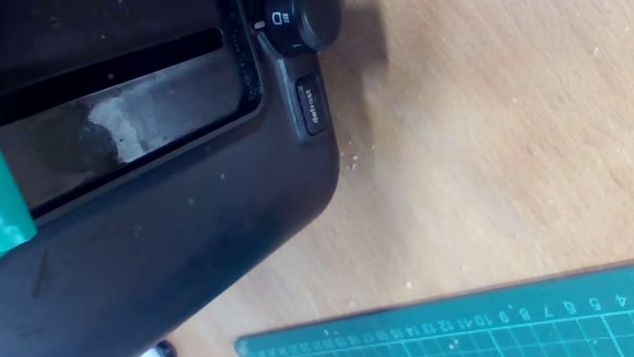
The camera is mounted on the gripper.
Does the spot at pixel (x=620, y=218) fall at a range of less than 10 centimetres from the camera? Reply YES or NO.
NO
The spot at pixel (x=403, y=281) — depth? (Unit: cm) Just the number.
37.8
Along the camera's viewing axis, how much farther is the spot at pixel (x=527, y=84) than the spot at pixel (x=103, y=213)? (Unit: cm) Just the number.
7.3
